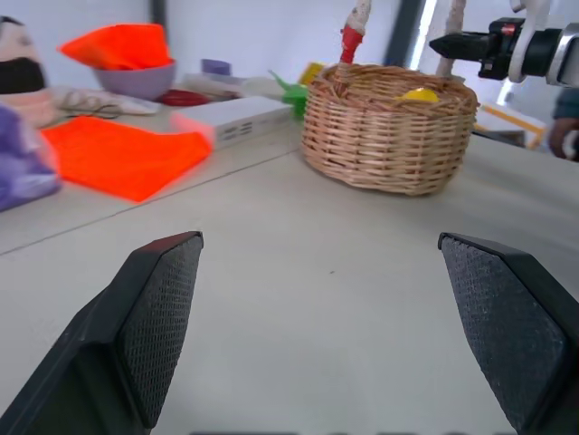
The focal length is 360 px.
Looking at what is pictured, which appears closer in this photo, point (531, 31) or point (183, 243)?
point (183, 243)

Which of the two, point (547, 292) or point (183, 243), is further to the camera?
point (183, 243)

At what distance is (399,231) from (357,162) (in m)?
0.10

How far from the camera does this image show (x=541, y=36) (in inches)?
14.67

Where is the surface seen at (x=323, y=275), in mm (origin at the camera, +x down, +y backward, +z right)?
(40, -254, 24)

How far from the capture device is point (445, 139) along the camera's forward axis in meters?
0.36

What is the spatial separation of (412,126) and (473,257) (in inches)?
11.57

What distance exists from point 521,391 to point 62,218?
310mm

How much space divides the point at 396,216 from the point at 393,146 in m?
0.07

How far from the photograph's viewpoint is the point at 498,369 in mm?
75

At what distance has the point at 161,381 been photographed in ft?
0.24

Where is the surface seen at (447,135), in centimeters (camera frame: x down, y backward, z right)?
(-8.5, -36.4, 16.1)

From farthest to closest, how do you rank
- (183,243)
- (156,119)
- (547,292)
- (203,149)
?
(156,119)
(203,149)
(183,243)
(547,292)

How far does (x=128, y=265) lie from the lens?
0.07 metres

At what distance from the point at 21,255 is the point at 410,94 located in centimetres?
38.9

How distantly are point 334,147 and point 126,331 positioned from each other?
34.7 cm

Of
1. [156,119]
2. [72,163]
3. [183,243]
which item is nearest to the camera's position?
[183,243]

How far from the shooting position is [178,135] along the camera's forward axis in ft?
1.42

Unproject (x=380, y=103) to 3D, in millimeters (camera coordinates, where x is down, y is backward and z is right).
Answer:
(-113, -350, 89)

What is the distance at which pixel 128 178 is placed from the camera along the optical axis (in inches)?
13.58

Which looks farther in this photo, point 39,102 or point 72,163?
point 39,102

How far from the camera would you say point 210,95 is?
679mm

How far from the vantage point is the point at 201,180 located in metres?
0.37
